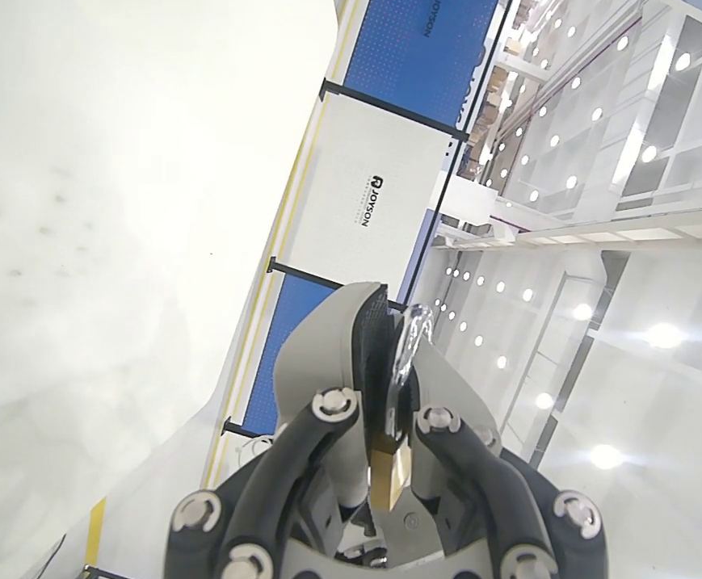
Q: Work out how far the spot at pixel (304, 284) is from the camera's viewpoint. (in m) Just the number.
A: 3.16
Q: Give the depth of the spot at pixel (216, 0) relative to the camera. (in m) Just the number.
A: 0.28
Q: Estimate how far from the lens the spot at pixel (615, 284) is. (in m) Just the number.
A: 5.06
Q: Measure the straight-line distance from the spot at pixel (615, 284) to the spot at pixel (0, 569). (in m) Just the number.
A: 6.25
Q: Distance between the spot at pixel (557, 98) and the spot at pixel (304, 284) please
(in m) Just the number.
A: 5.65
